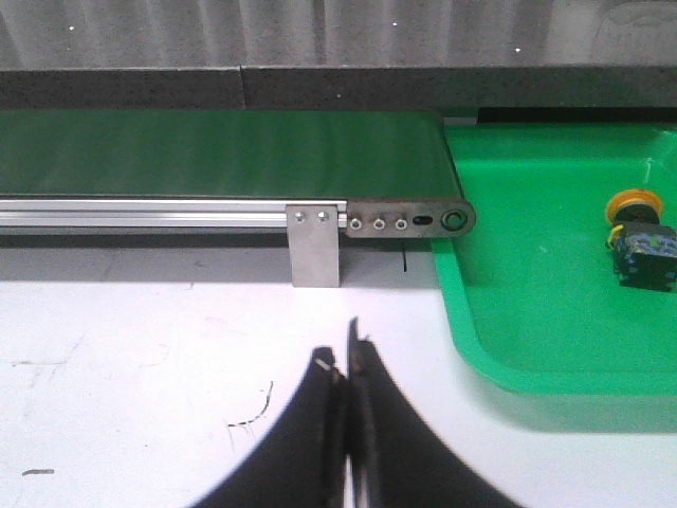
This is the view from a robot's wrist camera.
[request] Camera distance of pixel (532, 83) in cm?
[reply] about 47.1 centimeters
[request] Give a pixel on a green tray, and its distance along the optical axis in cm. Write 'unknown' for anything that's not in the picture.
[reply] (529, 339), 32.2 centimeters
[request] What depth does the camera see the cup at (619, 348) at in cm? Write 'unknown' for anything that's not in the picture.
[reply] unknown
